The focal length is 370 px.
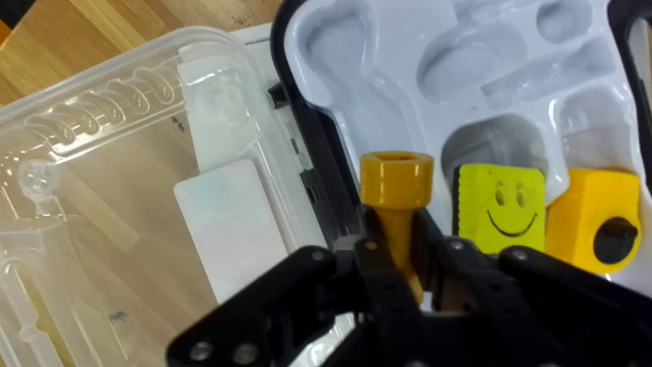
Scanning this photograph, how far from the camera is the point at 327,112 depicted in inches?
9.05

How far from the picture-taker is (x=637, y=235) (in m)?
0.229

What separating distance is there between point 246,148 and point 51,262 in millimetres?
181

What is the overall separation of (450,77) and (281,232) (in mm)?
160

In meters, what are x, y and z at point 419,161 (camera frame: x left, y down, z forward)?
(-0.037, -0.010, 0.150)

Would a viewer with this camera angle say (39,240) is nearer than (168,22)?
Yes

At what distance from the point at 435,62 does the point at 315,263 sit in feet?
0.559

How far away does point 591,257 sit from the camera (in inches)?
8.95

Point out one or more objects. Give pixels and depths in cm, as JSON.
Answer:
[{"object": "smiley lime block", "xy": [501, 204], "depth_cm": 21.4}, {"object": "long hollow", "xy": [372, 102], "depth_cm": 23.6}]

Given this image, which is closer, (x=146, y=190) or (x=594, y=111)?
(x=594, y=111)

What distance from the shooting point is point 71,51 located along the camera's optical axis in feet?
1.261

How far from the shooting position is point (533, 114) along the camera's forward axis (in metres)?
0.220

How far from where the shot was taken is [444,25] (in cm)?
21.9

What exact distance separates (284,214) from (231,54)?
0.118 meters

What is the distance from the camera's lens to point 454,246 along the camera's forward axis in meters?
0.127

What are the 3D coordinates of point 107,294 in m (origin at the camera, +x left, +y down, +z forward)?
(0.180, 0.090, 0.307)

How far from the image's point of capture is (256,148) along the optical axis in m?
0.274
